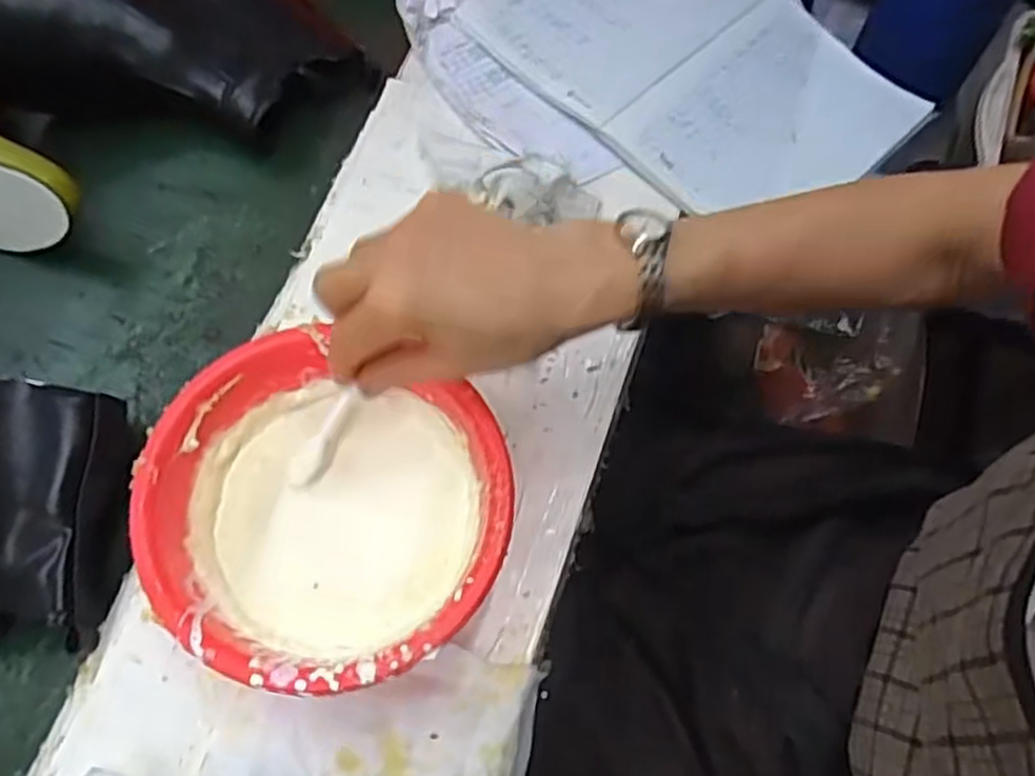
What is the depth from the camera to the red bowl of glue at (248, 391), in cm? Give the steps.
Edges: (128, 510), (515, 510)
Real size parallel to the image plane ~ 21.6 cm
Apparent size = 515 - 128 = 387 px
Focal length ~ 770 px
Distance = focal length * real size / apparent size = 770 * 21.6 / 387 = 43.0 cm
